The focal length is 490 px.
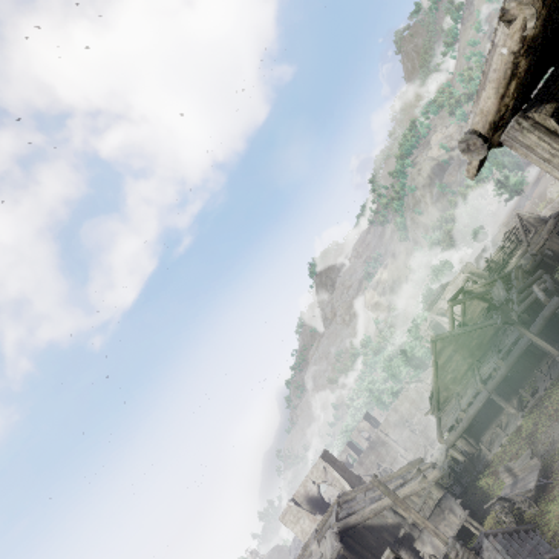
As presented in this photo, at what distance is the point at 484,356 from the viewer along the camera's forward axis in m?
31.7

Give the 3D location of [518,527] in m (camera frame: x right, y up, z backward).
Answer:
(9.75, -9.73, -20.66)

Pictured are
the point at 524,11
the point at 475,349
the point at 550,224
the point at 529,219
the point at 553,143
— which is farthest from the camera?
the point at 529,219

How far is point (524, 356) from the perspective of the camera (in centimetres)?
3052

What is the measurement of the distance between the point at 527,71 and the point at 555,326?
104 ft

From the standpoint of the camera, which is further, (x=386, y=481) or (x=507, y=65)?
(x=386, y=481)

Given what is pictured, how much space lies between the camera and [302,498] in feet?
176

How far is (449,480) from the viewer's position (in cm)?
3634

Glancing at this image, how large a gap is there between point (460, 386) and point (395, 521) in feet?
29.8

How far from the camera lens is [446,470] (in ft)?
128

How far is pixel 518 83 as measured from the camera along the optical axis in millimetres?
4165

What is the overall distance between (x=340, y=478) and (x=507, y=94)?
4931 cm

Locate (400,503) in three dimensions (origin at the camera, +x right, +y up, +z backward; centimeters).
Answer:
(497, -860, -2071)

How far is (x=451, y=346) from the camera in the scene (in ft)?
107

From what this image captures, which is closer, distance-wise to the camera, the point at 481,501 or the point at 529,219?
the point at 481,501

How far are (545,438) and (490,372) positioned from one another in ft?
23.5

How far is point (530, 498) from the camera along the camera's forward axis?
850 inches

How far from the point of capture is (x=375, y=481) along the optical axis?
20958 mm

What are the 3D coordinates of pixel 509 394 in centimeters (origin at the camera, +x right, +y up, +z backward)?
(1458, -697, -3093)

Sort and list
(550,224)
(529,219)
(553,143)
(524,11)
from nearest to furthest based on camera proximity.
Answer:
1. (524,11)
2. (553,143)
3. (550,224)
4. (529,219)

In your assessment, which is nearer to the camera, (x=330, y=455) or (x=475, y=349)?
(x=475, y=349)

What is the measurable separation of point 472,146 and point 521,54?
40.6 inches

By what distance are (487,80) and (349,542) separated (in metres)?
29.3
